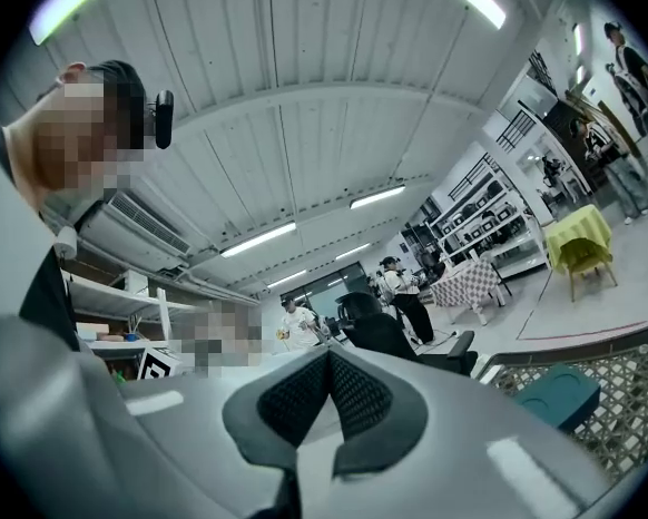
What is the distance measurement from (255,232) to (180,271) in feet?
4.529

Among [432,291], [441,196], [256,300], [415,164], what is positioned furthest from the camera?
[441,196]

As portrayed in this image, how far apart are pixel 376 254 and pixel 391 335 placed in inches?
176.49

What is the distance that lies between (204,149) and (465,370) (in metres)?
2.572

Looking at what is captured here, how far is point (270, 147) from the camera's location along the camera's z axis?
160.2 centimetres

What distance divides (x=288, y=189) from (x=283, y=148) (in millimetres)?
687

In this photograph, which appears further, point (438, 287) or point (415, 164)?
point (415, 164)

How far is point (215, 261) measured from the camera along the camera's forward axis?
300.9 cm

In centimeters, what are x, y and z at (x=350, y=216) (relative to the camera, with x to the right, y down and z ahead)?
(59.7, -98.8, 377.2)

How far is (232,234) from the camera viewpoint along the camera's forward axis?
2.610m

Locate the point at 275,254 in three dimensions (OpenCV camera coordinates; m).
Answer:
(-1.145, -0.119, 3.907)

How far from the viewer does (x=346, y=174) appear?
98.55 inches

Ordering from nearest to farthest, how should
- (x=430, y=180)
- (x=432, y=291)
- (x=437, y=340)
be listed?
1. (x=437, y=340)
2. (x=432, y=291)
3. (x=430, y=180)

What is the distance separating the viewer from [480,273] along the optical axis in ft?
5.756

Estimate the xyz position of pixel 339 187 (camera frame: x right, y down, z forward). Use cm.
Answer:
(25.0, -122.3, 272.8)

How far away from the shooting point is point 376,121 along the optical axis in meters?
1.748

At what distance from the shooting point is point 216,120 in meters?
0.966

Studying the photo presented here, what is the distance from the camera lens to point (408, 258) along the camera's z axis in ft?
16.070

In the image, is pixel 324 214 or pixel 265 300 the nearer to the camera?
pixel 324 214

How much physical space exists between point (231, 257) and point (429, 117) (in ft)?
14.005

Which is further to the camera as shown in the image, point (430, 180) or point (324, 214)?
point (430, 180)

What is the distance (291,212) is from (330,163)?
1057 millimetres

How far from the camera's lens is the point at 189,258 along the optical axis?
251.5cm
